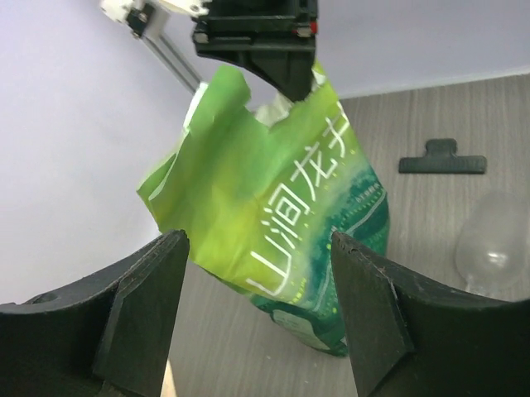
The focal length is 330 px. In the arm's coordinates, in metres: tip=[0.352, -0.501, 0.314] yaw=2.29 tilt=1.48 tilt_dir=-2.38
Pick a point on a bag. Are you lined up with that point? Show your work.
Bag: pixel (275, 160)
Going straight down, the gripper lands at: (386, 341)
Gap right in the image ≈ -0.017 m
Gap up in the image ≈ 0.097 m
Image right, in the arm's axes = (cos(yaw), sin(yaw)) = (cos(2.29), sin(2.29)) = (-0.659, 0.752)
Image up, in the arm's axes = (-sin(yaw), cos(yaw)) = (-0.752, -0.659)
Move = gap right * image right + gap up * image up = -0.017 * (-0.659, 0.752) + 0.097 * (-0.752, -0.659) = (-0.062, -0.077) m
Target = tip + move = (0.352, -0.501) + (-0.062, -0.077) = (0.290, -0.578) m
Distance to move = sqrt((-0.062)^2 + (-0.077)^2) = 0.099 m
Lined up (within 0.02 m)? 0.099 >= 0.02, so no
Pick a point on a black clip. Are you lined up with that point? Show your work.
Black clip: pixel (440, 159)
Going straight down, the gripper lands at: (386, 341)
Gap right in the image ≈ 0.117 m
Gap up in the image ≈ 0.209 m
Image right, in the arm's axes = (cos(yaw), sin(yaw)) = (cos(2.29), sin(2.29)) = (-0.659, 0.752)
Image up, in the arm's axes = (-sin(yaw), cos(yaw)) = (-0.752, -0.659)
Move = gap right * image right + gap up * image up = 0.117 * (-0.659, 0.752) + 0.209 * (-0.752, -0.659) = (-0.234, -0.050) m
Target = tip + move = (0.352, -0.501) + (-0.234, -0.050) = (0.118, -0.551) m
Distance to move = sqrt((-0.234)^2 + (-0.050)^2) = 0.239 m
Lined up (within 0.02 m)? 0.239 >= 0.02, so no
